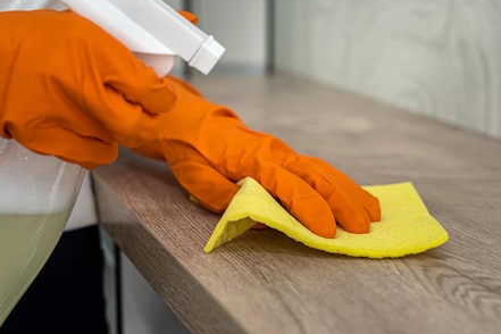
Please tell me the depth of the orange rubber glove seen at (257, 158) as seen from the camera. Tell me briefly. It's about 815 mm away.
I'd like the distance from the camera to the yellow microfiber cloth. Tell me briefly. The depth is 761 mm.
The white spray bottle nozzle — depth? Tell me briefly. I'd estimate 729 mm.
